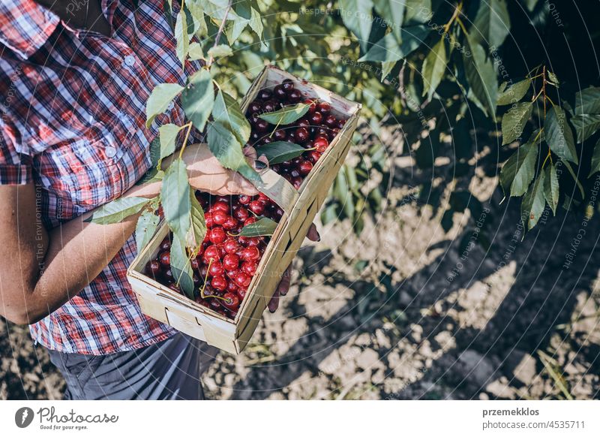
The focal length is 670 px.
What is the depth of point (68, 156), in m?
0.876
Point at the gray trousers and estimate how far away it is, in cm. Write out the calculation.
Pixel: (137, 372)
Endpoints: (65, 378), (209, 363)
Size in pixels = sqrt((209 - 65)**2 + (378 - 363)**2) = 145 px
Actual size ~ 24.4 cm
Depth = focal length * actual size / size in pixels = 670 * 24.4 / 145 = 112.7 cm
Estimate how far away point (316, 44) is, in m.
1.189
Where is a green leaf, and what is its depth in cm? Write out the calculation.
Pixel: (176, 198)
Endpoints: (175, 160), (179, 237)
Size in pixels = sqrt((179 - 175)**2 + (237 - 160)**2) = 77 px
Actual size ~ 9.4 cm
Depth = focal length * actual size / size in pixels = 670 * 9.4 / 77 = 81.8 cm
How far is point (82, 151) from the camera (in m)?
0.879
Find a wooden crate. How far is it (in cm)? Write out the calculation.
Pixel: (276, 246)
Endpoints: (186, 332), (348, 100)
Size in pixels = sqrt((348 - 186)**2 + (332 - 100)**2) = 283 px
Actual size ~ 41.0 cm
Depth = focal length * actual size / size in pixels = 670 * 41.0 / 283 = 97.1 cm
